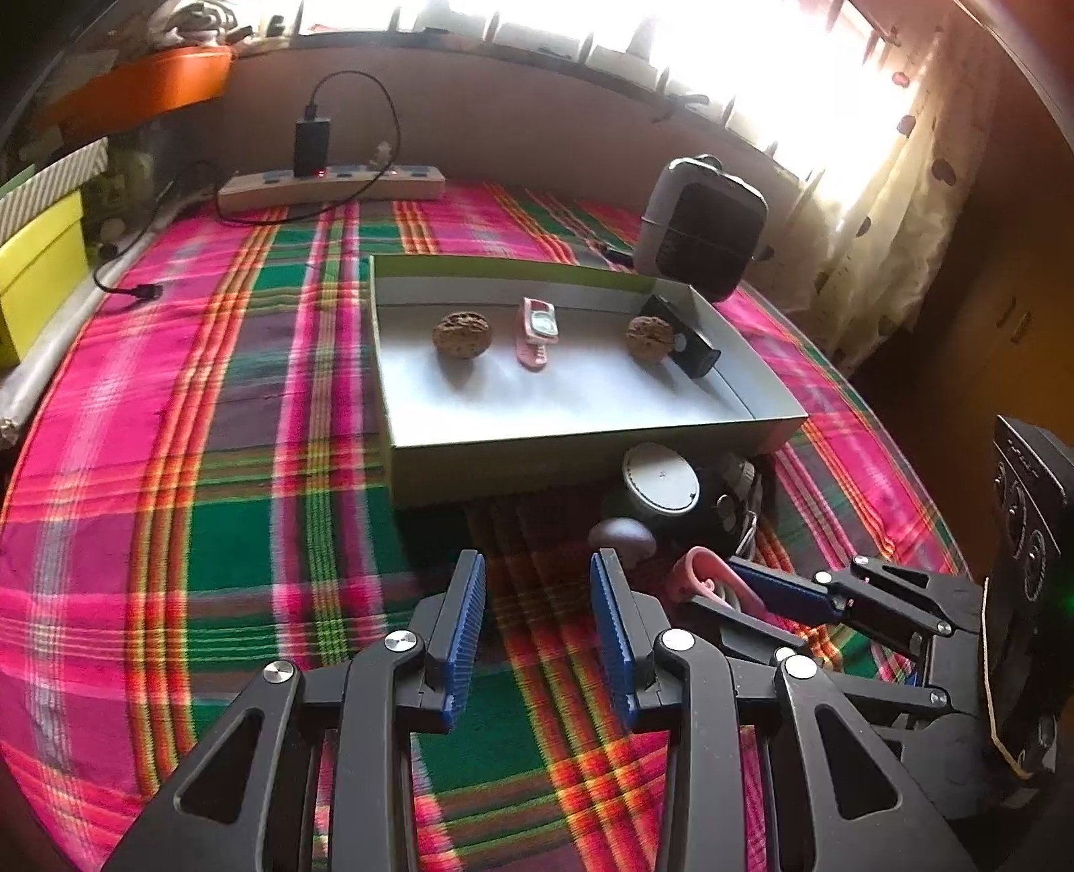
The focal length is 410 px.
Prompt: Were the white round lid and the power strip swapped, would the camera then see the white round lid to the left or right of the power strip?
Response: Left.

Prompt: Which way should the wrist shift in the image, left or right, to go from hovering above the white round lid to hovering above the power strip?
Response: Left.

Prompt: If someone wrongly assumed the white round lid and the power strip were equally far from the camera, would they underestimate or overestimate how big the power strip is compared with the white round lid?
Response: Underestimate.

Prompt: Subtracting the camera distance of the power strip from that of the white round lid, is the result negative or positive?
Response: Negative.

